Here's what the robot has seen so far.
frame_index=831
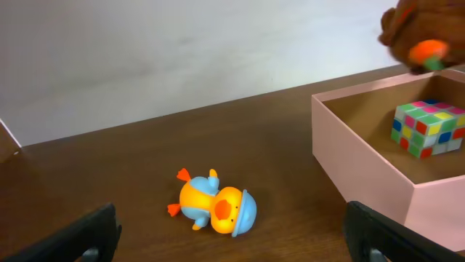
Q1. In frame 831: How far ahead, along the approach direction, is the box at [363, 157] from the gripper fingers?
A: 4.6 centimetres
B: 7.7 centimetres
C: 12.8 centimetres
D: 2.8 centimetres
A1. C

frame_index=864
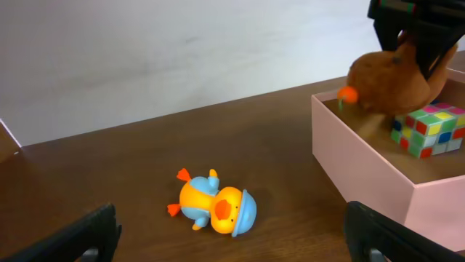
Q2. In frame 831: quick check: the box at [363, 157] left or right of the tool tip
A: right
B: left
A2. A

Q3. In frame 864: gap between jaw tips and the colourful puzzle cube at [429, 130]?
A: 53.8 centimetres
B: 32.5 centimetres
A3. B

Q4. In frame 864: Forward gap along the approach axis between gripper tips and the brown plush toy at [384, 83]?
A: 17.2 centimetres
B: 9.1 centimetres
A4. A

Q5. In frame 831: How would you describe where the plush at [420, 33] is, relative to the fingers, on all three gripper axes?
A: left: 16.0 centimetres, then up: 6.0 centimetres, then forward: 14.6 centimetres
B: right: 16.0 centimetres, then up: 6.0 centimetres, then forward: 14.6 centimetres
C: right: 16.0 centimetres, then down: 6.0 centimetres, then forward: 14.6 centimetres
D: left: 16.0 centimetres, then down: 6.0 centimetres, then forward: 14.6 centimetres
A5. B

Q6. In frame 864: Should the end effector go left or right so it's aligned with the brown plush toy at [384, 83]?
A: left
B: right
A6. B

